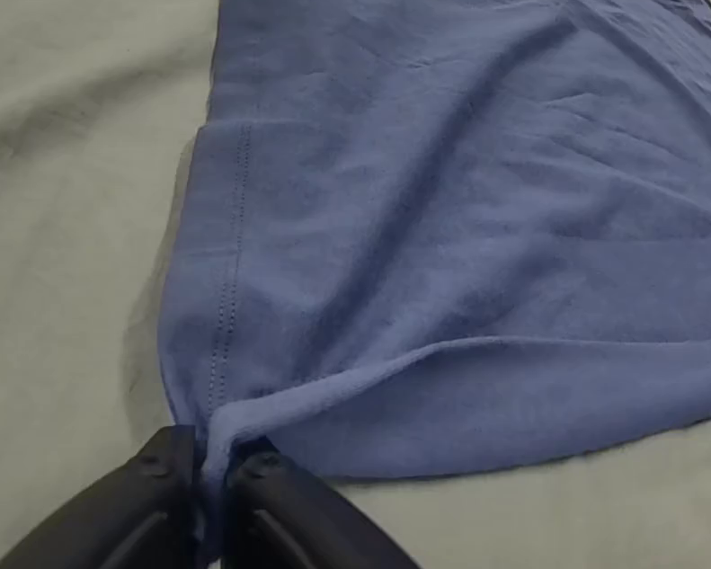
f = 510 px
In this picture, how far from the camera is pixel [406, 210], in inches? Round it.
7 in
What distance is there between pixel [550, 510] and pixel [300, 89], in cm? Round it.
18 cm
